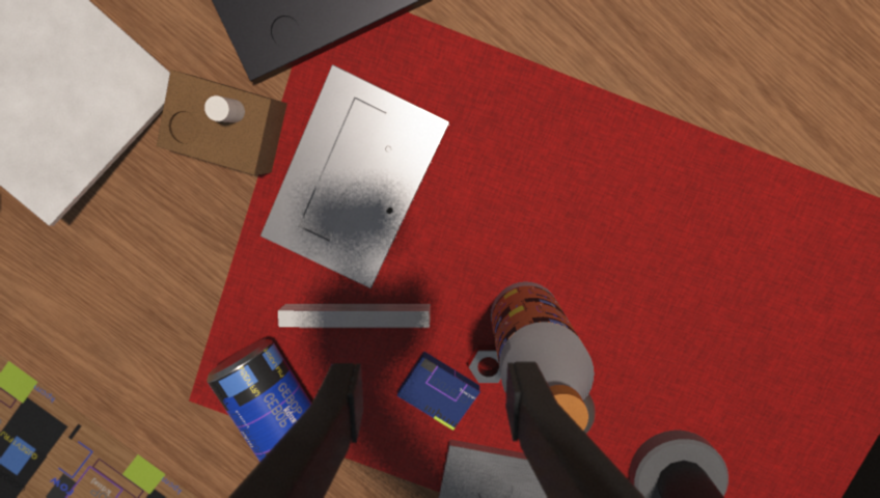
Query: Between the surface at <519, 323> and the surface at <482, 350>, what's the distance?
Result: ~4.5 in.
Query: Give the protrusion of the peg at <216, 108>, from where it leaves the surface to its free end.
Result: ~1.3 in.
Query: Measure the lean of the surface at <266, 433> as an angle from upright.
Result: ~86°.
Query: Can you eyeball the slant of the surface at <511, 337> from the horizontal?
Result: ~90°.
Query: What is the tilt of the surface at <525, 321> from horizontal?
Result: ~90°.
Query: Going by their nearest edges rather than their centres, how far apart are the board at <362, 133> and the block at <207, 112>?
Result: ~0.6 in.
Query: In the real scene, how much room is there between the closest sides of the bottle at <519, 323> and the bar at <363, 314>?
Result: ~2.3 in.
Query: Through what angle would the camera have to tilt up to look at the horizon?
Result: ~79°.
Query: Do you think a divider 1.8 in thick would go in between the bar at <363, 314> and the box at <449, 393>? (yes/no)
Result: No.
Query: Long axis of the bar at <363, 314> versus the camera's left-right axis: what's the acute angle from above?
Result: ~1°.
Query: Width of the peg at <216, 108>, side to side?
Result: ~0.7 in.
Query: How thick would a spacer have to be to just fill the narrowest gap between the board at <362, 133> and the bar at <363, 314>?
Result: ~0.7 in.
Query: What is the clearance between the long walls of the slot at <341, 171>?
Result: ~1.2 in.
